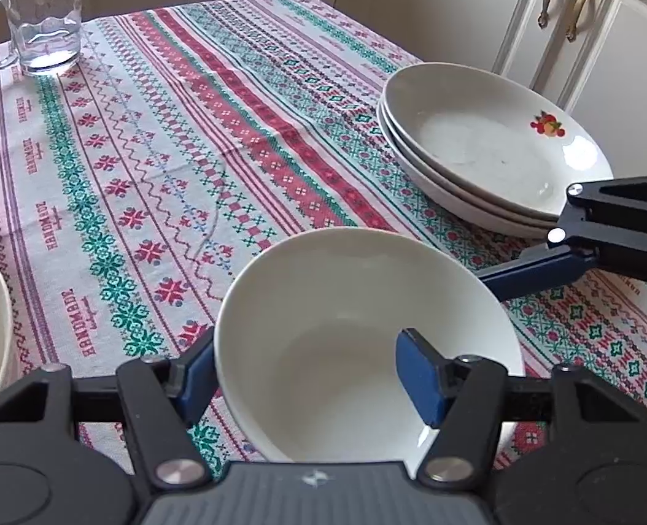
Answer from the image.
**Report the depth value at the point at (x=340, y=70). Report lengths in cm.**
40.1 centimetres, roughly.

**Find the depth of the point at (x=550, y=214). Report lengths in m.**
Around 0.234 metres.

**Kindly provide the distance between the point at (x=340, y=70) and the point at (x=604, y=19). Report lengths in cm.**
~59.6 centimetres

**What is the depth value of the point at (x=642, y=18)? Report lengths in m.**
Its depth is about 0.563 metres.

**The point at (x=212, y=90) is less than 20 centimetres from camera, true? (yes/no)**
No

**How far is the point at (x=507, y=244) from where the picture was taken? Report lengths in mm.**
Roughly 282 millimetres.

